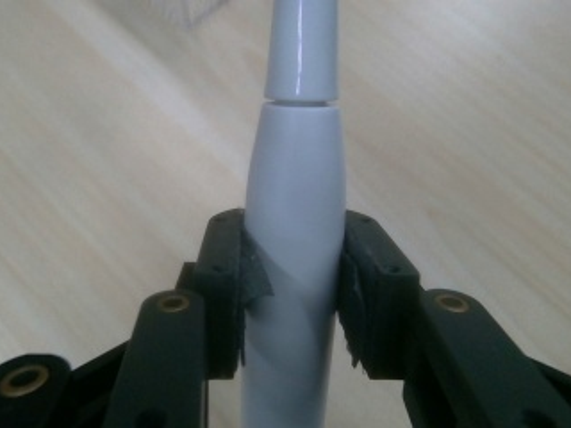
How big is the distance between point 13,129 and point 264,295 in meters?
0.210

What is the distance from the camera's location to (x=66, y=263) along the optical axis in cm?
19.7

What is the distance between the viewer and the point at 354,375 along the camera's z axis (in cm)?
20.0

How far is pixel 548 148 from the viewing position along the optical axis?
24.9 cm

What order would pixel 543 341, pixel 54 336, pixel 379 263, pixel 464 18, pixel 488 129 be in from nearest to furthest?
1. pixel 379 263
2. pixel 54 336
3. pixel 543 341
4. pixel 488 129
5. pixel 464 18

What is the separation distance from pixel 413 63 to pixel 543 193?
4.35 inches

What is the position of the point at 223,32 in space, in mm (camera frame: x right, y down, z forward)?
(-40, -116, 246)

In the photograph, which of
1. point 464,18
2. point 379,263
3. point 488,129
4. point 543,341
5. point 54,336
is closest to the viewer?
point 379,263

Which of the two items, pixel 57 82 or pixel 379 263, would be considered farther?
pixel 57 82

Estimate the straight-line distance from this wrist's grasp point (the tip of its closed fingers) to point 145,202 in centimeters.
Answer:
12.6

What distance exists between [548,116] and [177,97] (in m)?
0.231

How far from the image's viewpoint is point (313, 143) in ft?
0.260

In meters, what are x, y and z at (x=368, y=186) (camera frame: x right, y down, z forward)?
(0.047, -0.016, 0.229)

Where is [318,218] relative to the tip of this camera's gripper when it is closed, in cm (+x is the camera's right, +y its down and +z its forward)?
(0.8, -0.5, -2.9)

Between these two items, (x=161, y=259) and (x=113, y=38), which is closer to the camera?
(x=161, y=259)

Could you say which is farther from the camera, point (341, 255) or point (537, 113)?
point (537, 113)

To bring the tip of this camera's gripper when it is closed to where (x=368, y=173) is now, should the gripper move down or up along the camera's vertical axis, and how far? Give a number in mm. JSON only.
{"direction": "up", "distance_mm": 30}

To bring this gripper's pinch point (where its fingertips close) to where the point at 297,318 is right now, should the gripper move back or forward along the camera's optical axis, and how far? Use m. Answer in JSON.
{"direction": "back", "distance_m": 0.025}

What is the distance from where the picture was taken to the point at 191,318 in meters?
0.063

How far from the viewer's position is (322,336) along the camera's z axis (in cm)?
9.2

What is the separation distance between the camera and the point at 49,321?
0.619 feet

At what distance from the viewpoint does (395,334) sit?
0.076 m

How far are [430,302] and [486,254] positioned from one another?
17.6cm

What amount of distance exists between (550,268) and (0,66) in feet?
1.127

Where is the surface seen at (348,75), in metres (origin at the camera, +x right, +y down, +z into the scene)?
(0.039, -0.087, 0.247)

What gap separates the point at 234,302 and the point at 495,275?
19.7cm

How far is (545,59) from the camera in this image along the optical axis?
267 mm
